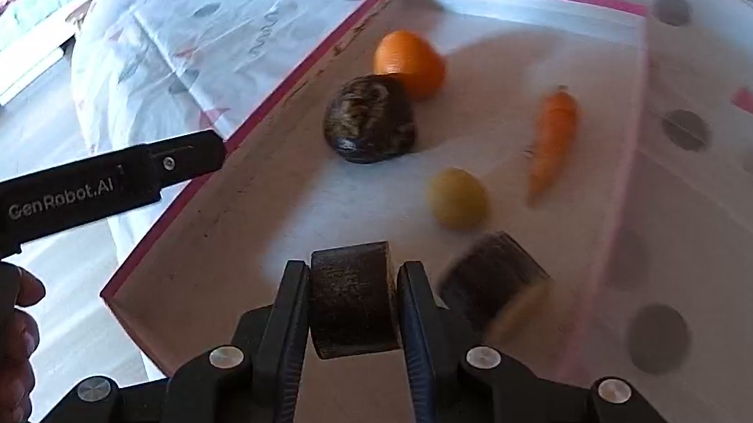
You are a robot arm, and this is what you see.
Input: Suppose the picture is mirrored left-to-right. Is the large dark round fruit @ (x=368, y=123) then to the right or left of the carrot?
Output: right
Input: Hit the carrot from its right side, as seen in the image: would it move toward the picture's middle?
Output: yes
